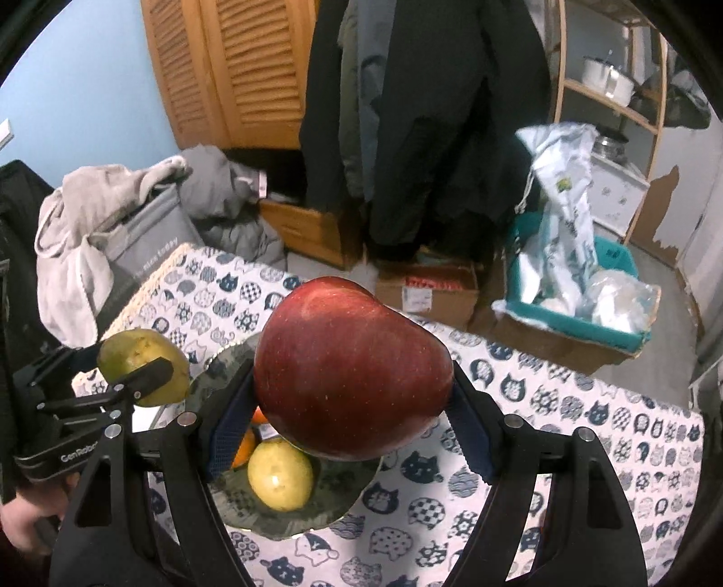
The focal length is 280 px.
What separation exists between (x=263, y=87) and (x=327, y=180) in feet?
1.069

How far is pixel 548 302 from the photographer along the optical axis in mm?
430

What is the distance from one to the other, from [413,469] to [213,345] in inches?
12.75

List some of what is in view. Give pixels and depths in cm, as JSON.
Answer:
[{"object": "teal bin", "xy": [579, 289], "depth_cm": 39.8}, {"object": "yellow apple", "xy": [280, 479], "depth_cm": 20.8}, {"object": "mango", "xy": [136, 361], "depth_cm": 14.4}, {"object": "red apple", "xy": [353, 370], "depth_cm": 8.5}]

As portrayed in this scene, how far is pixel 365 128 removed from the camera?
17.00 inches

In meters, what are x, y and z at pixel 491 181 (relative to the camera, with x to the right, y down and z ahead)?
(0.264, -0.206, 0.441)

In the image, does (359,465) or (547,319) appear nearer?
(359,465)

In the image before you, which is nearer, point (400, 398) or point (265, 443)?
point (400, 398)

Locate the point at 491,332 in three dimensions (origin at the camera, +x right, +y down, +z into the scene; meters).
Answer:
(0.275, 0.077, 0.486)

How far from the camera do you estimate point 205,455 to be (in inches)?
2.44

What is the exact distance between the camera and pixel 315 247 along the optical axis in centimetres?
89.8

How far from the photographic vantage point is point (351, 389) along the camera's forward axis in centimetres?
8.5

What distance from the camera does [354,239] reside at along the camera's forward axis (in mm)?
873

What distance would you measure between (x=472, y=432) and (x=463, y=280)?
0.669m

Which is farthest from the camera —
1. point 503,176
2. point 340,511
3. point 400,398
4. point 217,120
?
point 217,120

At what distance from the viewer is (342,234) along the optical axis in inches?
31.95

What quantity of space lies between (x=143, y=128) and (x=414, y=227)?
106.4 cm

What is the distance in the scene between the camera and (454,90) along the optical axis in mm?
326
